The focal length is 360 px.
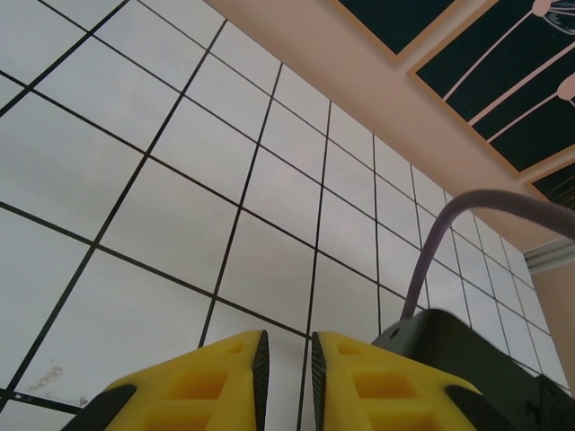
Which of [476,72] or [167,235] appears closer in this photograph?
[167,235]

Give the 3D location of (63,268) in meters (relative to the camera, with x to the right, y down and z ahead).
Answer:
(-0.149, 0.034, 0.236)

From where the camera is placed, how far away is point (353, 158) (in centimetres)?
53.9

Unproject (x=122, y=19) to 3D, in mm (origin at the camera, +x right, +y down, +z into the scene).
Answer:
(-176, -214, 379)

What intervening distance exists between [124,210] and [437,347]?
245mm

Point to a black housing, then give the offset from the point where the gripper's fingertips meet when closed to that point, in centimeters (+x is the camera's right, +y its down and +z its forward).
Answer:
(467, 360), offset (6.5, 1.8, 3.5)

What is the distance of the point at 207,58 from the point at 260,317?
0.319 m

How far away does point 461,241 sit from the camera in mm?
643

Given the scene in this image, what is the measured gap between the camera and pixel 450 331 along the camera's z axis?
0.135 meters

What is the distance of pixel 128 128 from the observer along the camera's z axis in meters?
0.319

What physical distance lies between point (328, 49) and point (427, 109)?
0.648 ft

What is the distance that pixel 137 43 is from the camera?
14.81 inches

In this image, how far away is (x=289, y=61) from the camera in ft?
1.813

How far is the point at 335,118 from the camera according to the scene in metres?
0.565

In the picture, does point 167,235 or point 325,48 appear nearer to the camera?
point 167,235

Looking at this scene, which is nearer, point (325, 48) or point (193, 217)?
point (193, 217)

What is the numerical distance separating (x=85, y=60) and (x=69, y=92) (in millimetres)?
46

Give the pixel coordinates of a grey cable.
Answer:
(430, 245)

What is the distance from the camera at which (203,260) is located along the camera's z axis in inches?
11.97
